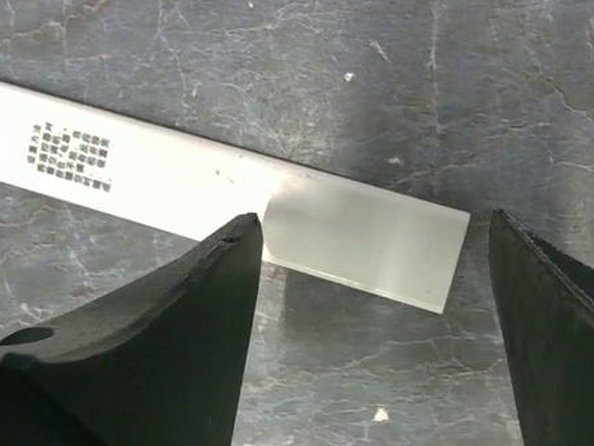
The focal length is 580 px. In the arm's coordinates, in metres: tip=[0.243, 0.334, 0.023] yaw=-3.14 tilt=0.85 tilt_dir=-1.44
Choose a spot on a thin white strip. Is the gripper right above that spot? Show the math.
Thin white strip: at (352, 232)
Spot straight below the gripper: (378, 221)
Offset right in the picture ≈ -0.007 m
Offset up in the picture ≈ -0.003 m
Picture right, in the arm's axes = (cos(yaw), sin(yaw)) = (cos(-3.14), sin(-3.14)) = (-1.000, -0.002)
Picture up, in the arm's axes = (-sin(yaw), cos(yaw)) = (0.002, -1.000)
Move = offset right × picture right + offset up × picture up = -0.007 × (-1.000, -0.002) + (-0.003) × (0.002, -1.000) = (0.007, 0.003) m
New position = tip + move = (0.243, 0.334) + (0.007, 0.003) = (0.250, 0.337) m
Length of the move = √(0.007² + 0.003²) = 0.008 m
Lined up (within 0.02 m)? 0.008 < 0.02, so yes
